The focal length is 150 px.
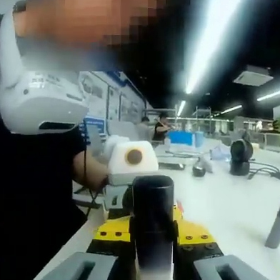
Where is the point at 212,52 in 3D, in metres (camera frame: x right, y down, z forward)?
(1.472, -1.912, 2.574)

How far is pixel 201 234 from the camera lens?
0.07 m

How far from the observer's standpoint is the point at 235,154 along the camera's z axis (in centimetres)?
48.1

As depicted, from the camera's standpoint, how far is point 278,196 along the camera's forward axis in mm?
247

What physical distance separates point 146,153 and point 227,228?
0.18 m

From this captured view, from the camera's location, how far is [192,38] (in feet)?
7.39

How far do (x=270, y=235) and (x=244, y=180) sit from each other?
13.50 inches

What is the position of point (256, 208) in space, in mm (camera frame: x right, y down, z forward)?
(240, 145, 224)

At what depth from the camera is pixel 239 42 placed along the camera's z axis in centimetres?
196.8

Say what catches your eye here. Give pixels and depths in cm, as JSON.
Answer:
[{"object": "shared bottle", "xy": [153, 221], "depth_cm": 9.0}]

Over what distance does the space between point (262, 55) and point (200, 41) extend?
1414 mm

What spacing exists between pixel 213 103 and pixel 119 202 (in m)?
5.76

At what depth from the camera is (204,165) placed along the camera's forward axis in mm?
534

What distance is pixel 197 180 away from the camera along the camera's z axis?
0.45 meters

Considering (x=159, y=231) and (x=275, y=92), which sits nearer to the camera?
(x=159, y=231)

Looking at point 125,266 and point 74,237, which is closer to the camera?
point 125,266

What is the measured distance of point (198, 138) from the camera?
4.567 feet

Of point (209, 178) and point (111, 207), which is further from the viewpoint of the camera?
point (209, 178)
